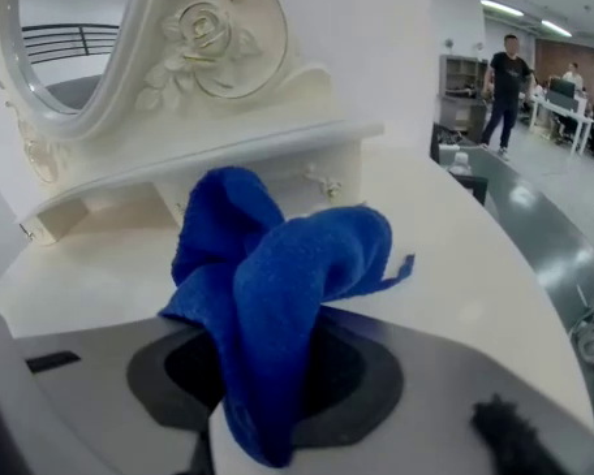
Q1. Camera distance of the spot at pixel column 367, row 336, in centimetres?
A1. ~7.2 cm.

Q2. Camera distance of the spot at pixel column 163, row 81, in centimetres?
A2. ~15.6 cm.

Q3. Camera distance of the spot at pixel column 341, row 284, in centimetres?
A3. ~10.1 cm.

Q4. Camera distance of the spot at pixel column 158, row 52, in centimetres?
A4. ~12.9 cm.

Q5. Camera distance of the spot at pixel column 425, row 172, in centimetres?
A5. ~21.1 cm.

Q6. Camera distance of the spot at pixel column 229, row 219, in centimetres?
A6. ~9.4 cm.

